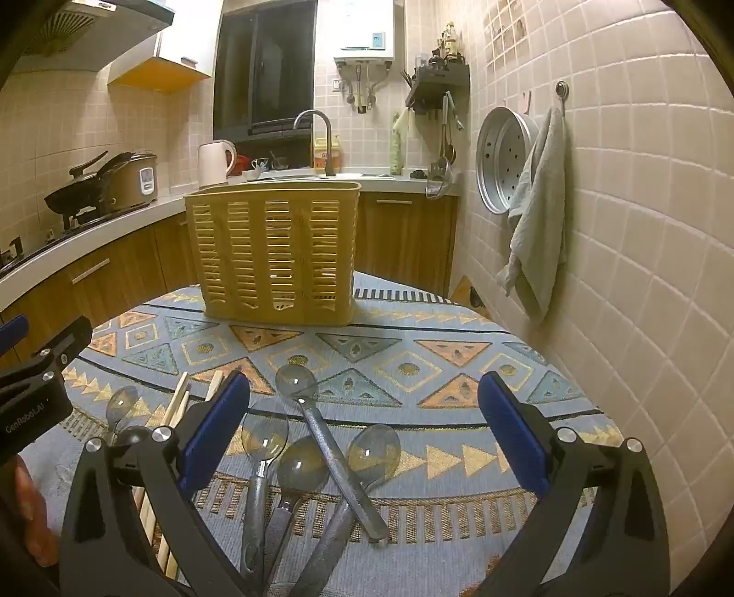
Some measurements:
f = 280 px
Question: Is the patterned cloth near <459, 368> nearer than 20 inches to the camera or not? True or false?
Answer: true

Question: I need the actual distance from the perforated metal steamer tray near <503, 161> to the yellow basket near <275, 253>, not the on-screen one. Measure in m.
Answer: around 0.658 metres

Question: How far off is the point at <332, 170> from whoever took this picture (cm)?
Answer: around 142.8 centimetres

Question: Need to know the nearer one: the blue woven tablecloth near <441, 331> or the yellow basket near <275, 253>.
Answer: the yellow basket

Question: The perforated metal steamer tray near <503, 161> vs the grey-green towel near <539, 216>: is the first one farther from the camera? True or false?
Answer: true

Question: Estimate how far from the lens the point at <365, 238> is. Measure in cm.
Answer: around 117.1 centimetres

